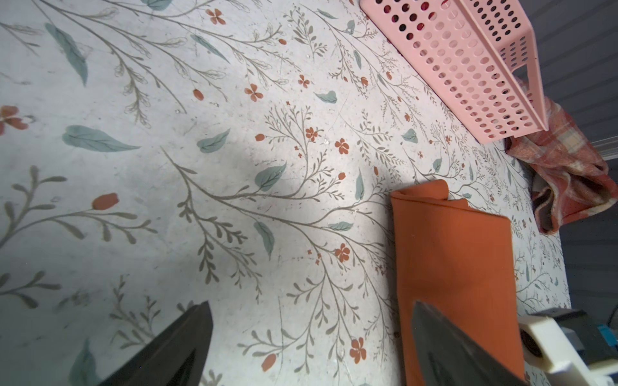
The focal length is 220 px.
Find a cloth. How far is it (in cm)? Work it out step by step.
Pixel: (454, 247)
Edges: (396, 287), (513, 276)
Span in the image = sqrt((513 - 396)^2 + (287 - 276)^2) = 118 px
Physical span ≈ 9.8 cm
Depth = focal length * physical span / span in the image = 220 * 9.8 / 118 = 18.3 cm
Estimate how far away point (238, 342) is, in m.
0.135
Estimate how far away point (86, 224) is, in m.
0.111
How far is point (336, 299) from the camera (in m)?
0.176
